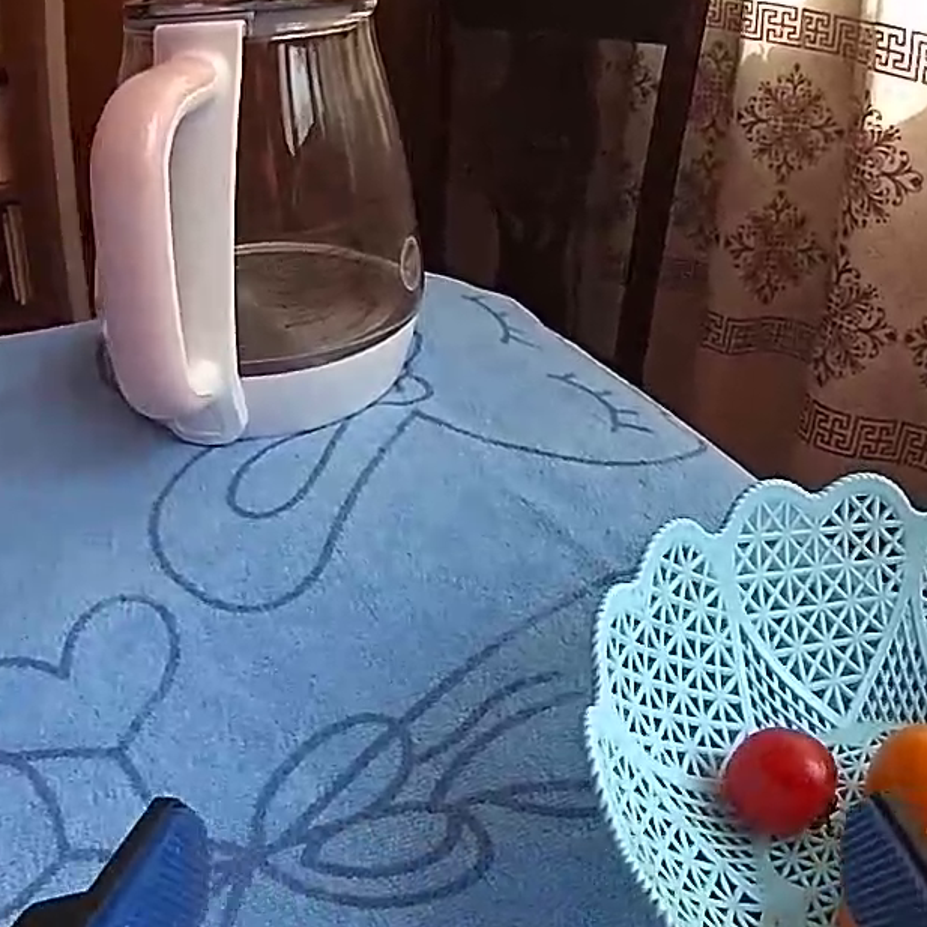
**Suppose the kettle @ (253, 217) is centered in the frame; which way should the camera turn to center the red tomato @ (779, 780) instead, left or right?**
right

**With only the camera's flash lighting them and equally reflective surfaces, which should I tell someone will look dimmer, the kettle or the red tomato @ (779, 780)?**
the kettle

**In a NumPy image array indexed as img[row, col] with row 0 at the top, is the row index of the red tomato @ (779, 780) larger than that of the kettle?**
yes

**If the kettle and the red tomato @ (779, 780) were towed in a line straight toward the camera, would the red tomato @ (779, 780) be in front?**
yes

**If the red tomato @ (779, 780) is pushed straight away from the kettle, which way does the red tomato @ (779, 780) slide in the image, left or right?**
right

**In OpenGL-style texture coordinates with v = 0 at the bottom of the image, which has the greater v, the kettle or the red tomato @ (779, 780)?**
the kettle

